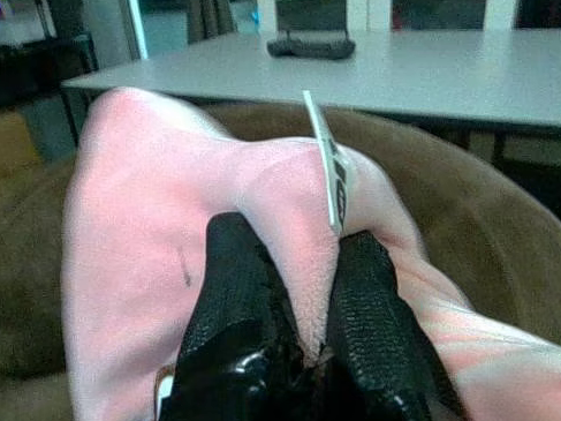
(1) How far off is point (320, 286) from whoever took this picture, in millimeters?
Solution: Roughly 67 mm from the viewpoint.
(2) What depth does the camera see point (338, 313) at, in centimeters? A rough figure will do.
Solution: Roughly 6 cm.
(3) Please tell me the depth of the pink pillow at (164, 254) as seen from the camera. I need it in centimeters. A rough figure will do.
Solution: Estimated at 12 cm.
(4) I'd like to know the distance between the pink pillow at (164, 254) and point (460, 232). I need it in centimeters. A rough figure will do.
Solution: About 38 cm, straight-line.
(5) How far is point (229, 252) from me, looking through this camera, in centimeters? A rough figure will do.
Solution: I'd estimate 7 cm.
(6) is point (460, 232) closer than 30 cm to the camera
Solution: No
